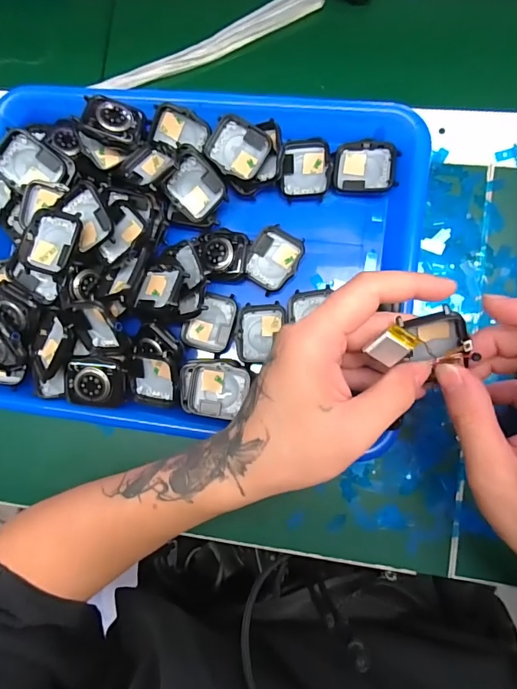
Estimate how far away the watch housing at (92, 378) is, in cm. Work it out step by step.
Opposite edges: (65, 382), (126, 382)
Actual size ~ 4.3 cm
Size in the image = 126 - 65 = 61 px
Focal length ~ 430 px
Depth = focal length * actual size / size in the image = 430 * 4.3 / 61 = 30.3 cm
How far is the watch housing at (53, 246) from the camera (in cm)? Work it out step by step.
Opposite edges: (62, 212), (39, 271)
Actual size ~ 4.3 cm
Size in the image = sqrt((62 - 39)**2 + (271 - 212)**2) = 63 px
Depth = focal length * actual size / size in the image = 430 * 4.3 / 63 = 29.3 cm
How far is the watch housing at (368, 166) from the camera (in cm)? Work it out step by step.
Opposite edges: (333, 167), (395, 166)
Actual size ~ 4.5 cm
Size in the image = sqrt((395 - 333)**2 + (167 - 166)**2) = 62 px
Depth = focal length * actual size / size in the image = 430 * 4.5 / 62 = 31.2 cm
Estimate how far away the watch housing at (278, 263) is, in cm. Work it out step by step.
Opposite edges: (287, 233), (257, 284)
Actual size ~ 4.5 cm
Size in the image = sqrt((287 - 257)**2 + (284 - 233)**2) = 59 px
Depth = focal length * actual size / size in the image = 430 * 4.5 / 59 = 32.8 cm
